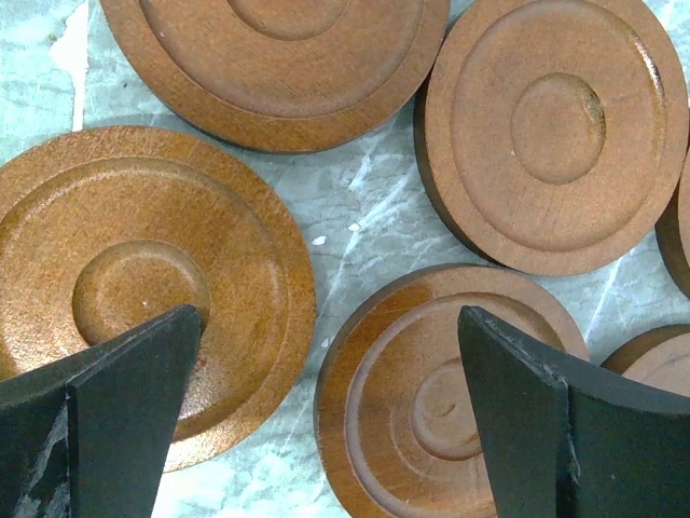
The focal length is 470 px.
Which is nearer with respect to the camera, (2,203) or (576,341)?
(2,203)

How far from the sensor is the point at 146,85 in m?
0.139

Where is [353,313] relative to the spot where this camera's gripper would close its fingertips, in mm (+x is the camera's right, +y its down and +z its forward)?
(8, 2, 19)

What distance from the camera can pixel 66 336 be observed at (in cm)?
14.2

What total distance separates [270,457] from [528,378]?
11.0cm

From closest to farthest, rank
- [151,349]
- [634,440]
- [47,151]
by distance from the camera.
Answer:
1. [634,440]
2. [151,349]
3. [47,151]

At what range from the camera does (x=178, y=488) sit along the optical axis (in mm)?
163

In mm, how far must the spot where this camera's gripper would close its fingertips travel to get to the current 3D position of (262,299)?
22

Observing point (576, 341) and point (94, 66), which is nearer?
point (94, 66)

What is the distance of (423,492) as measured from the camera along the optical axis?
0.573 ft

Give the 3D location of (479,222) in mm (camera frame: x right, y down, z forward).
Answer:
(47, -13, 165)

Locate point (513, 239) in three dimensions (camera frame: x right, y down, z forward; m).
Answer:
(0.062, -0.007, 0.170)

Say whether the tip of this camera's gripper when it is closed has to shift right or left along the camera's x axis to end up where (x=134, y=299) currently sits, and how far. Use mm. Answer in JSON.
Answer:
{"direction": "left", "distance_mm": 61}

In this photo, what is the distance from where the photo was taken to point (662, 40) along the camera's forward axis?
0.173 m

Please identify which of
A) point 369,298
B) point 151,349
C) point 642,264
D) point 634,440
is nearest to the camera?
point 634,440

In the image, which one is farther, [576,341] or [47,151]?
[576,341]

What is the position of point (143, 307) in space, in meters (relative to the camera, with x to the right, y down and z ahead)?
(-0.064, 0.015, 0.148)

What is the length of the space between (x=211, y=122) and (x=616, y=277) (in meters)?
0.169

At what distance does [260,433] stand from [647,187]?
173mm

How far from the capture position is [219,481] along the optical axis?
16.6 cm

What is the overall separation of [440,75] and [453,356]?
0.325 ft

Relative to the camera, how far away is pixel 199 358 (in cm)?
15.2

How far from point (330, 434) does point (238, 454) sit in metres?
0.034

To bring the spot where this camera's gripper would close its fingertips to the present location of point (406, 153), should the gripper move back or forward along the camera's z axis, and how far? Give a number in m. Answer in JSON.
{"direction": "forward", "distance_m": 0.018}

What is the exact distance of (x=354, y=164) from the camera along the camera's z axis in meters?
0.164

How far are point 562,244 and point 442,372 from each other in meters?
0.066

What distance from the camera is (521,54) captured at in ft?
0.537
